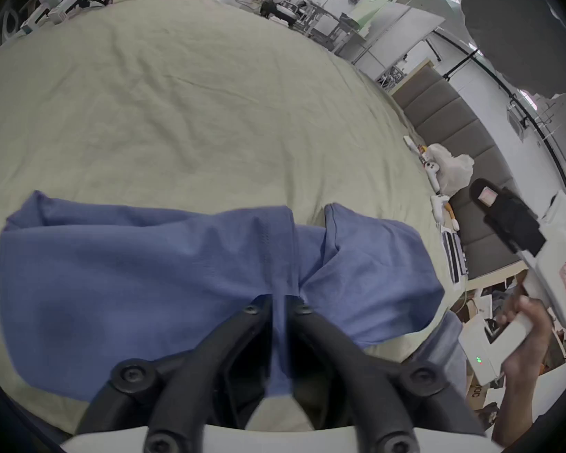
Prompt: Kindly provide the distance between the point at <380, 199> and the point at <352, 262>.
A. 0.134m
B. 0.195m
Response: B

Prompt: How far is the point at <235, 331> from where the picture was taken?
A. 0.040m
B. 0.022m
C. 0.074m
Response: C

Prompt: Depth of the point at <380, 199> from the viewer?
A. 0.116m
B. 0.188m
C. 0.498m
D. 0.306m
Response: D

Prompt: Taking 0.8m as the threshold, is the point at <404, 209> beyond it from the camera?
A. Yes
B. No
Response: B

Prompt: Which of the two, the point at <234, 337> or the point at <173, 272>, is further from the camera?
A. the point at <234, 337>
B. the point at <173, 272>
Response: B

